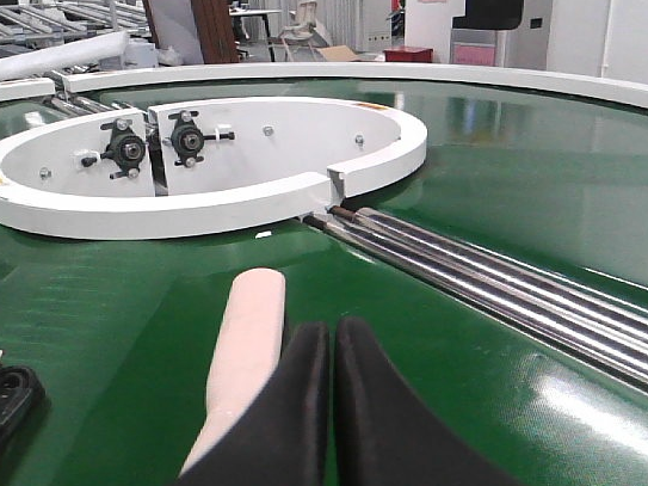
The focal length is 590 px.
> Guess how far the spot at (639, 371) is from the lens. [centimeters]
roughly 39.7 centimeters
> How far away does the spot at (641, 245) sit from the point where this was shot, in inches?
roughly 22.8 inches
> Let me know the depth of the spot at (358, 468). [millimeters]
roughly 79 millimeters
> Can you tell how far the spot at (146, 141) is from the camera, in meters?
roughly 1.059 meters
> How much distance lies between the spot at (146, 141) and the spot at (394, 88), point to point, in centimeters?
roughly 66.4 centimeters
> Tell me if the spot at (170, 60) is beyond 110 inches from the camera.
no
